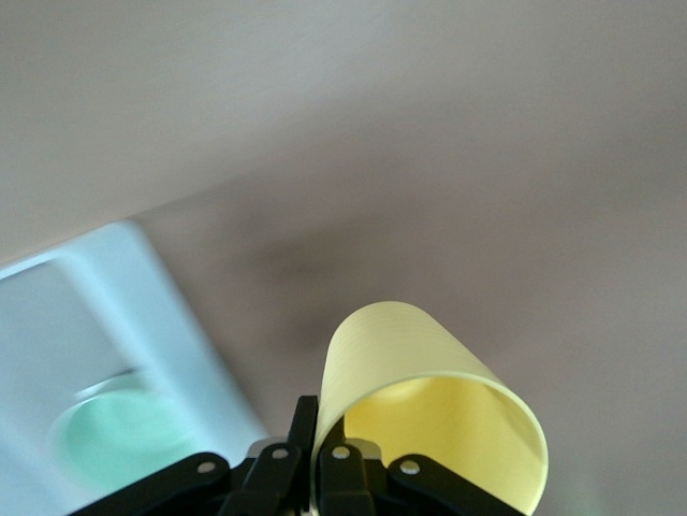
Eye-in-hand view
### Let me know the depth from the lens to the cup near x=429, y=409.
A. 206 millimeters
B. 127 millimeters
A

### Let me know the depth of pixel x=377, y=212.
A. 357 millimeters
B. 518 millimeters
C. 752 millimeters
A

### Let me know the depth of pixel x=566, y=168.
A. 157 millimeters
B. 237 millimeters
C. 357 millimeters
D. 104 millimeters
C

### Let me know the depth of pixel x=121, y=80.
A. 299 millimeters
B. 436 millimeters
A

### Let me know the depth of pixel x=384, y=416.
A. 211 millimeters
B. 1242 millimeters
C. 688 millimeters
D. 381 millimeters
A

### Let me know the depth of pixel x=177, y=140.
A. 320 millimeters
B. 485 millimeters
A

